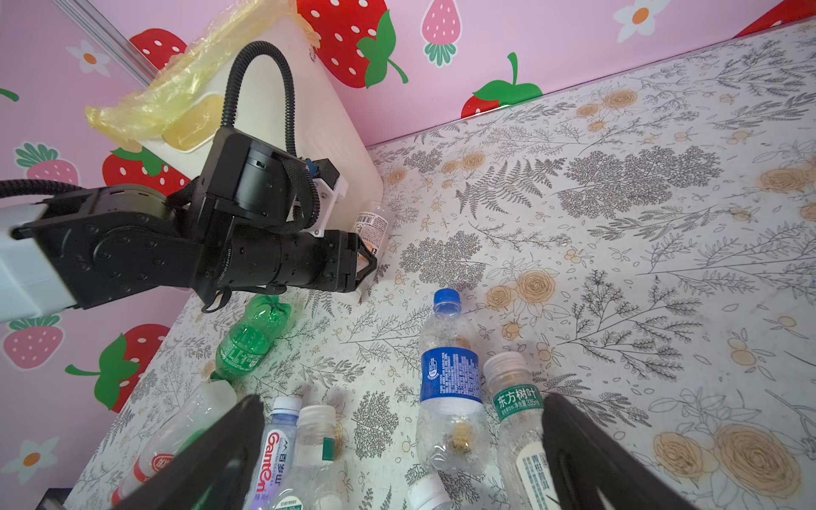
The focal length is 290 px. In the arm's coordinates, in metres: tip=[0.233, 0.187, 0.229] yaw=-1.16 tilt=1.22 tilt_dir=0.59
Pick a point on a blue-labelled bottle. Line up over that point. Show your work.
Blue-labelled bottle: at (451, 423)
Where the gripper would land: (501, 466)
Error right in the picture ≈ -0.033 m
Error up in the picture ≈ 0.029 m
Picture right, in the arm's axes = (cos(yaw), sin(yaw)) = (cos(-1.16), sin(-1.16)) = (0.399, -0.917)
Picture up, in the arm's axes = (-sin(yaw), cos(yaw)) = (0.917, 0.399)
Move = error right × picture right + error up × picture up = -0.033 × (0.399, -0.917) + 0.029 × (0.917, 0.399) = (0.013, 0.042) m
New position = tip + move = (0.233, 0.187) + (0.013, 0.042) = (0.246, 0.229) m
Distance to move = √(0.013² + 0.042²) = 0.044 m
Lined up already (within 0.02 m)? 0.044 ≥ 0.02, so no
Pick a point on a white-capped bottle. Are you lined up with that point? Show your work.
White-capped bottle: at (514, 392)
Where the gripper would land: (501, 466)
Error right in the picture ≈ 0.021 m
Error up in the picture ≈ 0.048 m
Picture right, in the arm's axes = (cos(yaw), sin(yaw)) = (cos(-1.16), sin(-1.16)) = (0.399, -0.917)
Picture up, in the arm's axes = (-sin(yaw), cos(yaw)) = (0.917, 0.399)
Move = error right × picture right + error up × picture up = 0.021 × (0.399, -0.917) + 0.048 × (0.917, 0.399) = (0.052, 0.000) m
New position = tip + move = (0.233, 0.187) + (0.052, 0.000) = (0.285, 0.187) m
Distance to move = √(0.052² + 0.000²) = 0.052 m
Lined up (within 0.02 m)? 0.052 ≥ 0.02, so no
